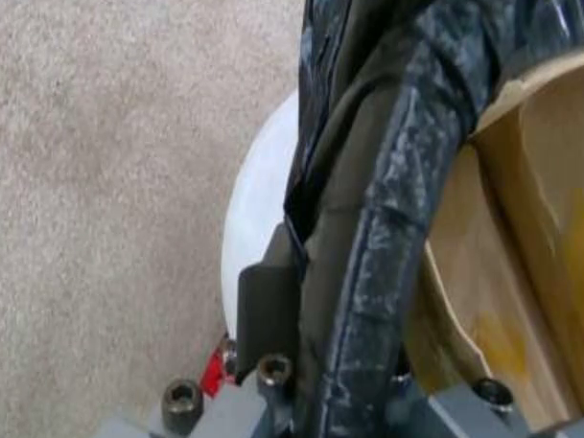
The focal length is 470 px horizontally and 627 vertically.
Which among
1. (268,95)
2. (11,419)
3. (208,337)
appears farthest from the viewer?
(268,95)

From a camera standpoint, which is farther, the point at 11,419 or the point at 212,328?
the point at 212,328

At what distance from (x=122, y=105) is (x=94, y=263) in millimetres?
118

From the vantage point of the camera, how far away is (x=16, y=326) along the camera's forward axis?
1.204 ft

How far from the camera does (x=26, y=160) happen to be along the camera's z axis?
0.393m

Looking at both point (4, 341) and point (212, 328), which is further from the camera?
point (212, 328)

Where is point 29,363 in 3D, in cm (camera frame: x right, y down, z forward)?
(-21.8, 9.0, 36.8)

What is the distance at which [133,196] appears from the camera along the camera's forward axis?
444 mm

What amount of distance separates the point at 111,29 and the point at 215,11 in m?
0.119

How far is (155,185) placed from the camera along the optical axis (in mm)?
458

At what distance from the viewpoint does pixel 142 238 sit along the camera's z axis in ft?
1.456

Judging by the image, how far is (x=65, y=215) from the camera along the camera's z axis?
0.405 metres

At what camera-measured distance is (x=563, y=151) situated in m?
0.125

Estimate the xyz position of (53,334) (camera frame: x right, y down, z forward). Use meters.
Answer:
(-0.204, 0.074, 0.383)

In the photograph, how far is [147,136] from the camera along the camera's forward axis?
0.459 m

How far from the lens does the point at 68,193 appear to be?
1.344ft

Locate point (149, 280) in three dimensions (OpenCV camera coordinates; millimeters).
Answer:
(-137, 45, 440)

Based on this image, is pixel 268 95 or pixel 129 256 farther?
pixel 268 95

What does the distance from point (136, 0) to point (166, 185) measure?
144 millimetres

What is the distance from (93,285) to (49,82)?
14.3 cm

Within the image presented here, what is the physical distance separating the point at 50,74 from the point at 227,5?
206mm

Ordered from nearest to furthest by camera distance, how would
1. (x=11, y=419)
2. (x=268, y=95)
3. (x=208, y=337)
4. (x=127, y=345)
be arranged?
(x=11, y=419)
(x=127, y=345)
(x=208, y=337)
(x=268, y=95)

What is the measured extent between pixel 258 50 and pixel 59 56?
218 mm
